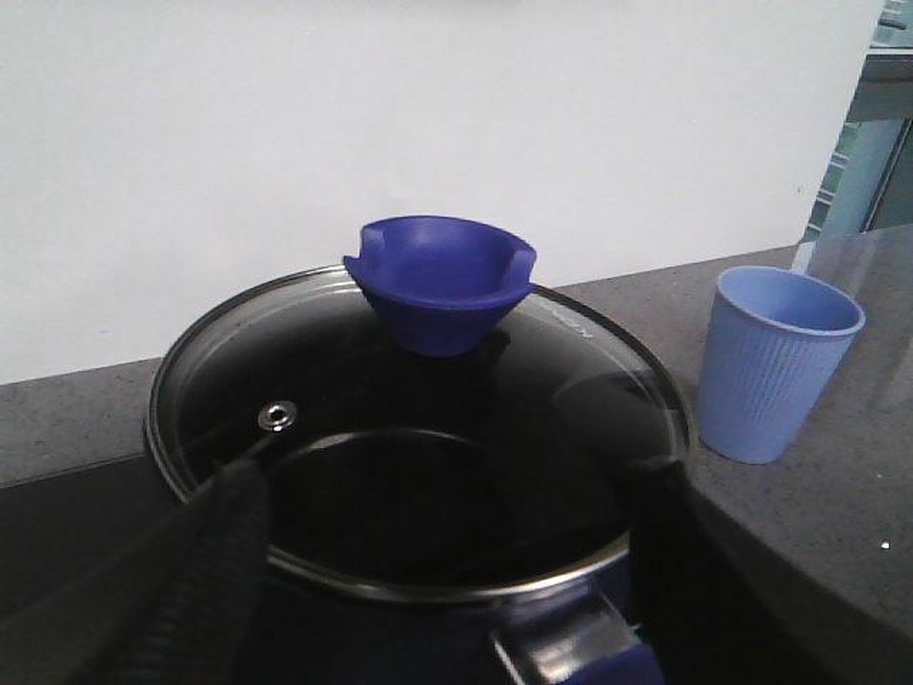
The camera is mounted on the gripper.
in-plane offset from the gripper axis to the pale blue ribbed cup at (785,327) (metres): right by 0.18, down by 0.07
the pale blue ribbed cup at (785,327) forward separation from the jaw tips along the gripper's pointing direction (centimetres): 26
